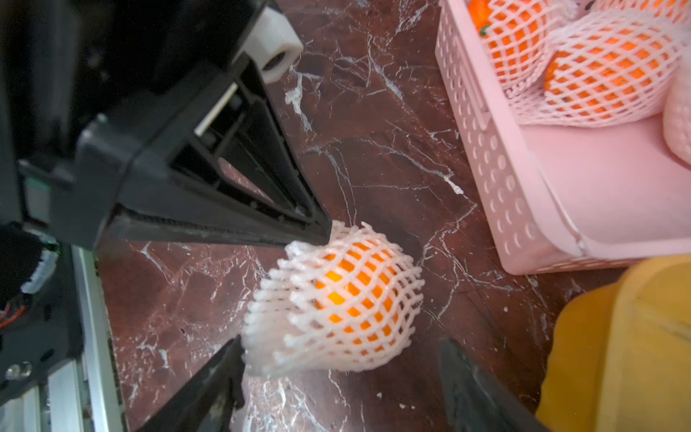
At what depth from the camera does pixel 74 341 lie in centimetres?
19.8

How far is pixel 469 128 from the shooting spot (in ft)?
0.667

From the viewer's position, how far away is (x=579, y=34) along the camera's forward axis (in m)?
0.172

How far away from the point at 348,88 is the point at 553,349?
10.85 inches

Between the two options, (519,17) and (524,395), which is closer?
(524,395)

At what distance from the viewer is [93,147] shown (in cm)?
5.4

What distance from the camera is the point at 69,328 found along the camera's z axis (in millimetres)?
200

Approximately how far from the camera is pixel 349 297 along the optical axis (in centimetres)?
10.4

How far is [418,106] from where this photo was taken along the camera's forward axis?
0.253 metres

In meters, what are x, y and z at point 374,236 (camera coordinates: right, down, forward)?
(0.020, 0.012, 0.134)

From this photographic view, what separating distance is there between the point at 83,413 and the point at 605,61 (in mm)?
444

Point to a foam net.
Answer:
(337, 299)

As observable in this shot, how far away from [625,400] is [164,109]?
187 millimetres

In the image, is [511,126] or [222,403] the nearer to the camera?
[222,403]

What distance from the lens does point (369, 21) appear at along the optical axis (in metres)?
0.321

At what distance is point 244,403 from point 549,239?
20.2 centimetres

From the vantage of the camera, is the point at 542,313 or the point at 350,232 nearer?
the point at 350,232

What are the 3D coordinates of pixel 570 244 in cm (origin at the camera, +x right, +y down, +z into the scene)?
(9.9, 1.3, 10.3)
